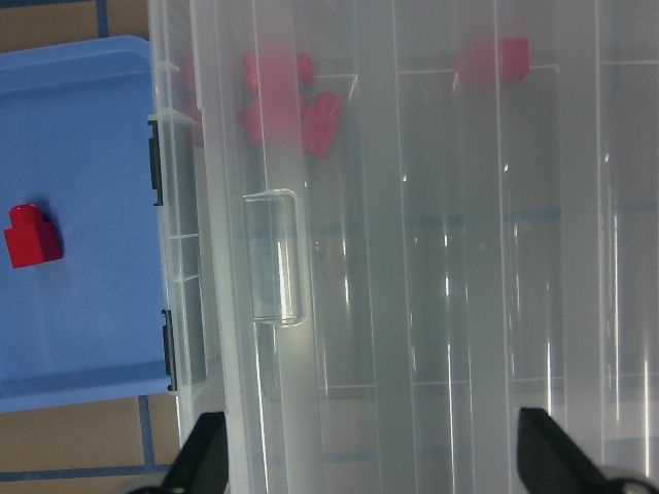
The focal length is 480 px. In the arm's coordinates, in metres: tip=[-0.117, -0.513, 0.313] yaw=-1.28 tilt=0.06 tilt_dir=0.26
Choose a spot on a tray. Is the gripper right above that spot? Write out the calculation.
Tray: at (83, 320)
Where the gripper would land: (347, 292)
Gap right in the image ≈ -0.264 m
Gap up in the image ≈ -0.023 m
Image right, in the arm's axes = (cos(yaw), sin(yaw)) = (cos(-1.28), sin(-1.28)) = (0.287, -0.958)
Image up, in the arm's axes = (-sin(yaw), cos(yaw)) = (0.958, 0.287)
Move = gap right × image right + gap up × image up = -0.264 × (0.287, -0.958) + (-0.023) × (0.958, 0.287) = (-0.098, 0.246) m
New position = tip + move = (-0.117, -0.513) + (-0.098, 0.246) = (-0.215, -0.267) m
Length of the move = √((-0.098)² + 0.246²) = 0.265 m
Lined up (within 0.02 m)? 0.265 ≥ 0.02, so no
